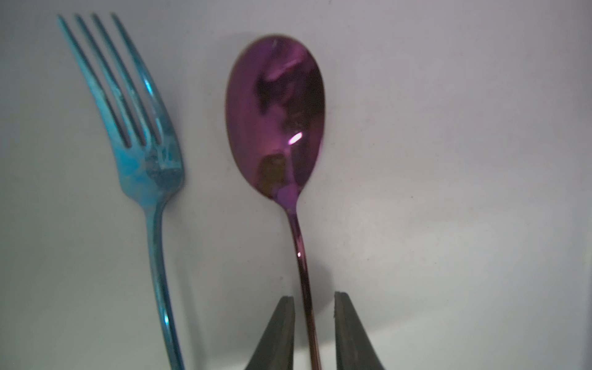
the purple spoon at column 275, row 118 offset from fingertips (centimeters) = 1 to the left, 8 up and 1 forward
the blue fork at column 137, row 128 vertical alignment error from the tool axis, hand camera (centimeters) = 7 up
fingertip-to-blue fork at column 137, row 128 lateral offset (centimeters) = 6 to the left
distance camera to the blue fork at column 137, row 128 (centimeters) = 7
